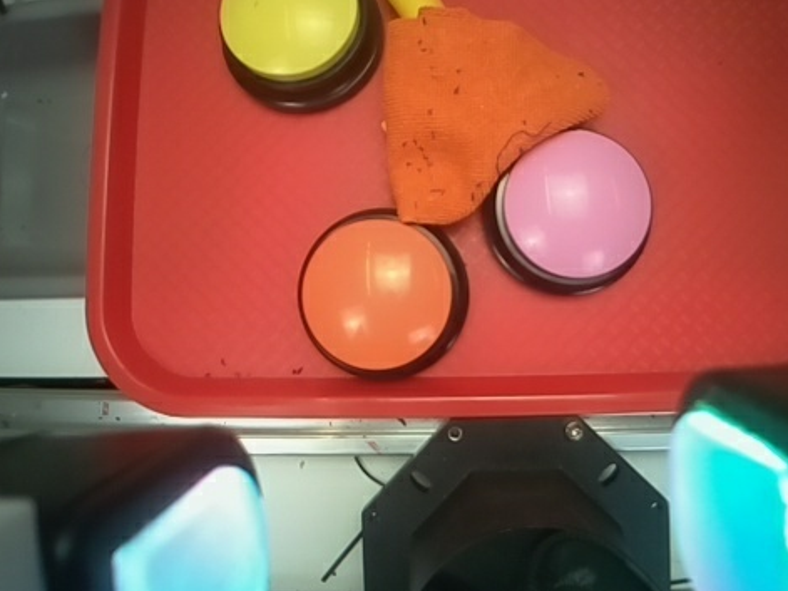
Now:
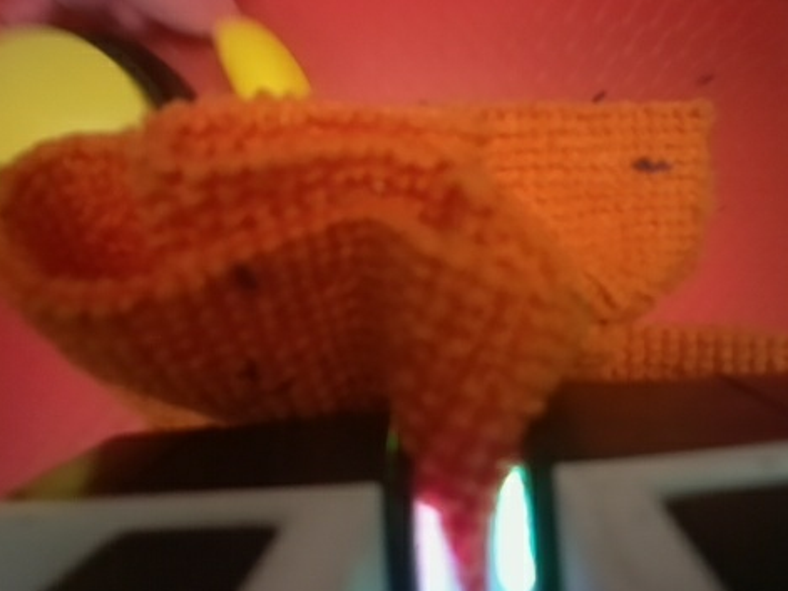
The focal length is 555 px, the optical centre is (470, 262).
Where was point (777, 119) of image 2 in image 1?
[757, 8]
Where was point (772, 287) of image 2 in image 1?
[766, 122]
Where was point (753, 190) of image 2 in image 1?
[744, 54]
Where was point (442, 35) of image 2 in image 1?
out of view
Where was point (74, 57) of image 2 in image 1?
out of view
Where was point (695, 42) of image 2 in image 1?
out of view
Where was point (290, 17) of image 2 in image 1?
out of view
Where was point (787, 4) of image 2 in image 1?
out of view
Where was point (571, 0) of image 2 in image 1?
out of view
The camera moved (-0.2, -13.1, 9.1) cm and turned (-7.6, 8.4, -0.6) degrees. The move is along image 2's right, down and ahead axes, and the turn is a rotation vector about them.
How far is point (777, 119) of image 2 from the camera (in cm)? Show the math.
Same point in image 1: (757, 8)
Lens distortion: too large to triangulate
Estimated depth ≈ 22.4 cm
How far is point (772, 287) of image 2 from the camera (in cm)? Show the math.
Same point in image 1: (766, 122)
Lens distortion: too large to triangulate
Estimated depth ≈ 23.0 cm
